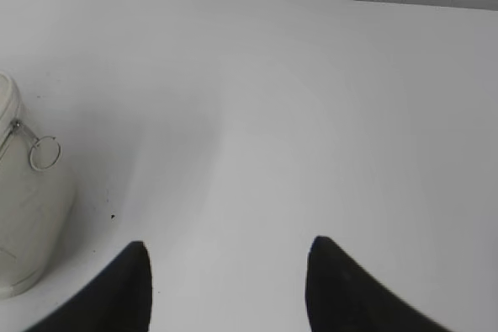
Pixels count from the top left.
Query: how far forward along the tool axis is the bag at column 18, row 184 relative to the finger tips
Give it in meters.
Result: 0.186m forward.
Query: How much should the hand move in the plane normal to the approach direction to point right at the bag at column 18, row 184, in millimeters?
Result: The gripper should go 154mm left and 53mm down.
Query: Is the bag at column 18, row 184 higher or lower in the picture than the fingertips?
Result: The bag at column 18, row 184 is higher in the picture.
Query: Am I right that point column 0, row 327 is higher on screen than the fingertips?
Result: No.
